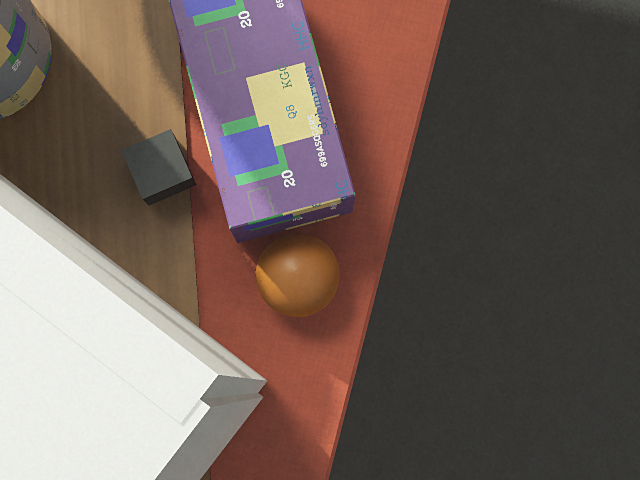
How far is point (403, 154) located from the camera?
0.767m

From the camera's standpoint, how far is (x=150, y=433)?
1.233ft

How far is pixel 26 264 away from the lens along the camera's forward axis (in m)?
0.380

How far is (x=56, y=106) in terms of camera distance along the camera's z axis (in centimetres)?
76.7

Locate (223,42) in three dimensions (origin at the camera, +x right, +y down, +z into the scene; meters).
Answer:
(-0.047, -0.095, 0.703)

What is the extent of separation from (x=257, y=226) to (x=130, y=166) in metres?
0.076

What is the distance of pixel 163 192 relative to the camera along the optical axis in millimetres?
742

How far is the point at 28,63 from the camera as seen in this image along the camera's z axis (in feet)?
2.361

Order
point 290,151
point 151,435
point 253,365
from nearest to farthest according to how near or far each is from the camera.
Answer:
point 151,435, point 290,151, point 253,365

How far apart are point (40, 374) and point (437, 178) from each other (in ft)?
4.254

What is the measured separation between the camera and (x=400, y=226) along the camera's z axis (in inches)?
64.86

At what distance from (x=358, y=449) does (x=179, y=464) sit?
3.930 ft

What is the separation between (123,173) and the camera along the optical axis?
763 millimetres

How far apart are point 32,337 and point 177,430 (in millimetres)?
45

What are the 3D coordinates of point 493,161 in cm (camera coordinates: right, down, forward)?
(19.8, -8.9, 165.5)

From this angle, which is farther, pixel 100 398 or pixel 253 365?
pixel 253 365

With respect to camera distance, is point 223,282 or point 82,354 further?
point 223,282
